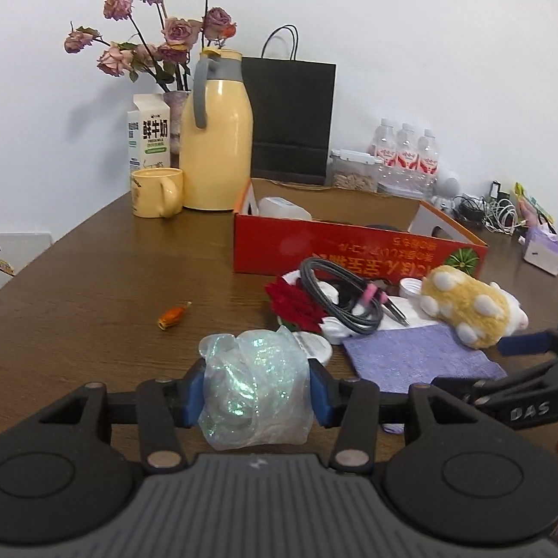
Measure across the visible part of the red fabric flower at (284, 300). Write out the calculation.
Actual size ≈ 5.5 cm
Edge pixels: (265, 288), (321, 322)
Size in the image = √((321 − 265)² + (322 − 288)²) = 66 px
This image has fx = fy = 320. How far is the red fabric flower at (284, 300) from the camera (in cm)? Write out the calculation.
Distance from the camera = focal length × actual size ÷ size in the image = 320 × 5.5 ÷ 66 = 26.7 cm
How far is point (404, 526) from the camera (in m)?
0.04
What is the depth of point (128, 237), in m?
0.45
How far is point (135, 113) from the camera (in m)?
0.55
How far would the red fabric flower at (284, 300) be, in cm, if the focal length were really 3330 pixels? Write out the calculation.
Distance from the camera = focal length × actual size ÷ size in the image = 3330 × 5.5 ÷ 66 = 277.5 cm
